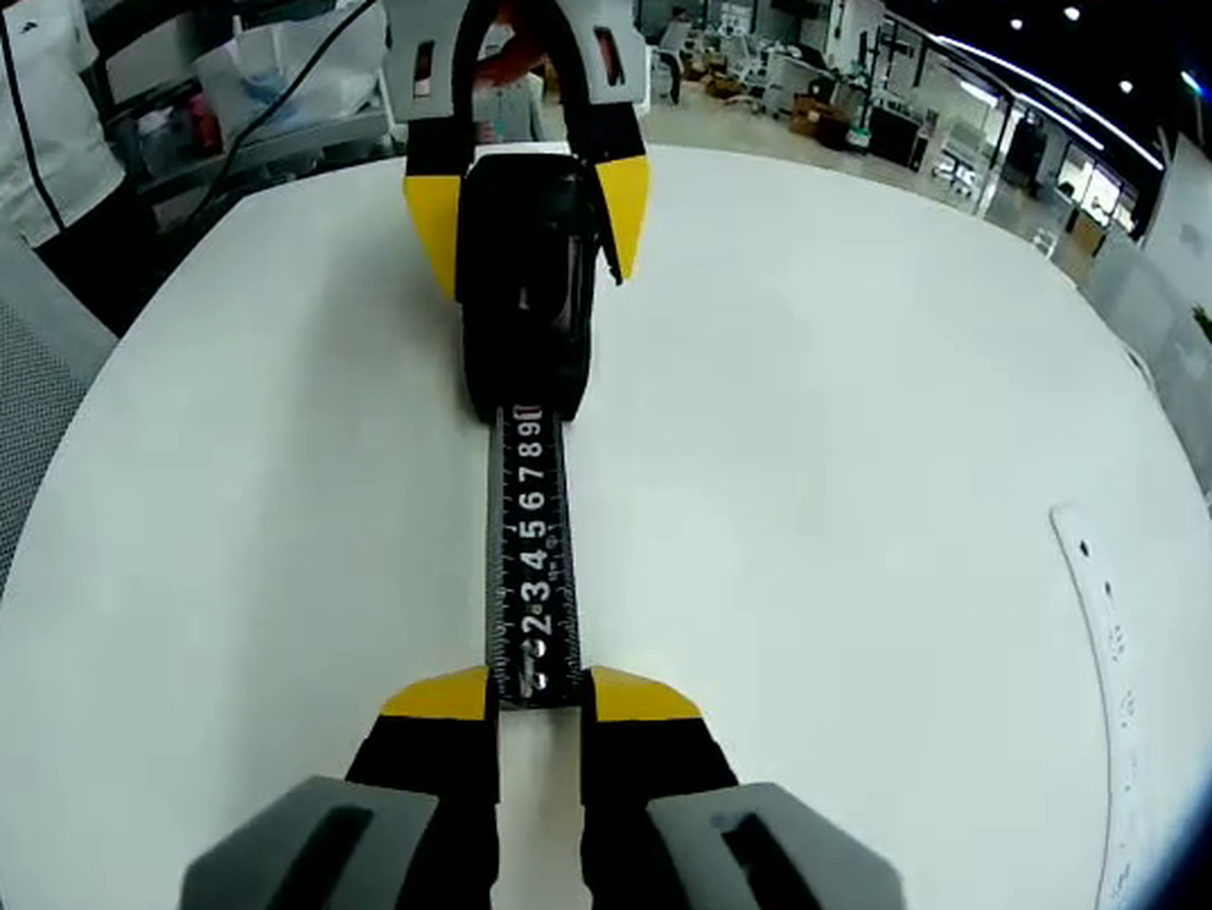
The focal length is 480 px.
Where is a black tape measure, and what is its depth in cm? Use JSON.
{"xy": [536, 667], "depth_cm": 11.2}
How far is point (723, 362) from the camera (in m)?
0.205
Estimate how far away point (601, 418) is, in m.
0.184
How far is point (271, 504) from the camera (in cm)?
16.0
